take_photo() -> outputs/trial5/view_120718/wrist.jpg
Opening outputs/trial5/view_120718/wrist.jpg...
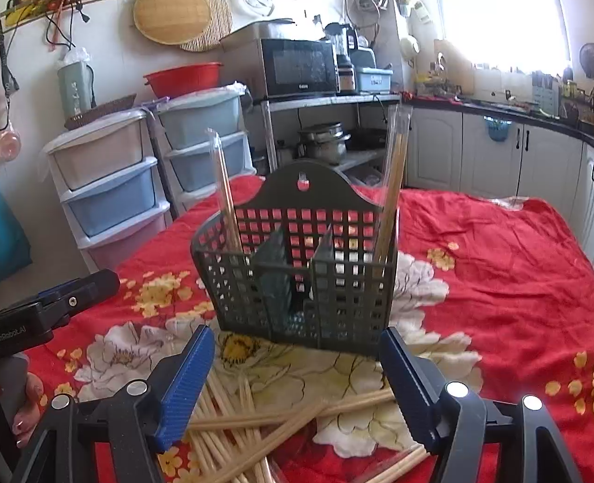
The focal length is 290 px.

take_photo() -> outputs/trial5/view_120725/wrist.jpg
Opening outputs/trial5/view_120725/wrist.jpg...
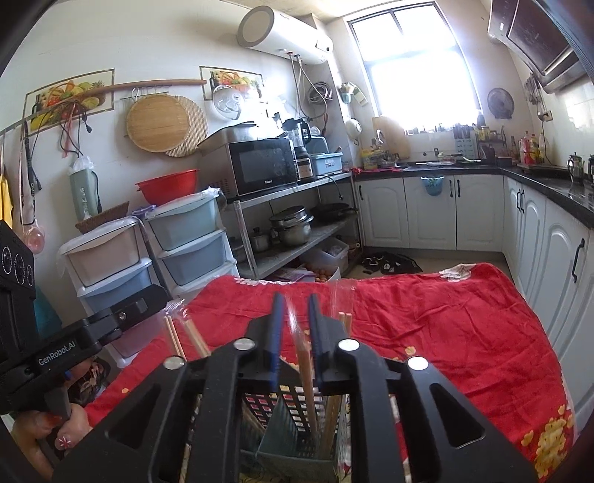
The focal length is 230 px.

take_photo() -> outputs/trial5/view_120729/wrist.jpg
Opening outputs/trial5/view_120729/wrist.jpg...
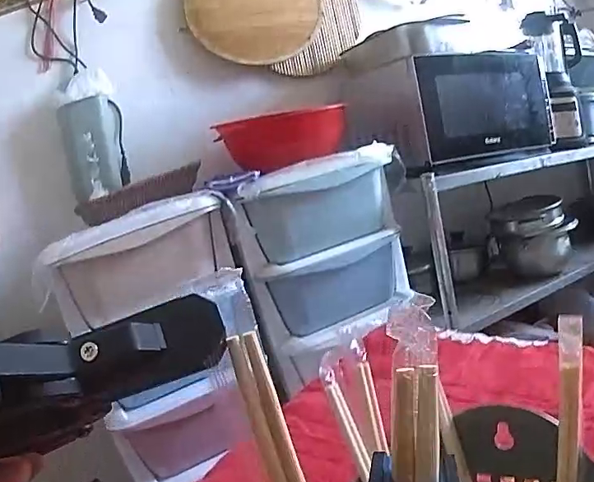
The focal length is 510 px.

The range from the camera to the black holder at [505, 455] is 24.6 cm.
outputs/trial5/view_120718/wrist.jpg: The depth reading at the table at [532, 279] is 27.6 cm.
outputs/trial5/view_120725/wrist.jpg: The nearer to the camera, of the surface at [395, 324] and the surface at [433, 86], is the surface at [395, 324].
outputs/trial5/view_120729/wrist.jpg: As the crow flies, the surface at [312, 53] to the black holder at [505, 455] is 127.5 cm.
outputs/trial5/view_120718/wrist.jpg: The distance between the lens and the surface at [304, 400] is 21.2 cm.
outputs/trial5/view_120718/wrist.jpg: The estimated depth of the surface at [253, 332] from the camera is 27.7 cm.
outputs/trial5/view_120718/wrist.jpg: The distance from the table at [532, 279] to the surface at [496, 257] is 6.8 cm.
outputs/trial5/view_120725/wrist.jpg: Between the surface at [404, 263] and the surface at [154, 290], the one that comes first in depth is the surface at [154, 290].
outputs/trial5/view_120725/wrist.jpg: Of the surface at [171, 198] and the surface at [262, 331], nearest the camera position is the surface at [262, 331].
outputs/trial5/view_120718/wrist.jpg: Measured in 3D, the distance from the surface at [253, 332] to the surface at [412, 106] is 191.8 cm.
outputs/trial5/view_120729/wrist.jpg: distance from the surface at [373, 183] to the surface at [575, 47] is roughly 88.5 cm
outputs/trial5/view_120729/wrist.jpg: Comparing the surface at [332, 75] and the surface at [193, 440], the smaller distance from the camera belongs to the surface at [193, 440].
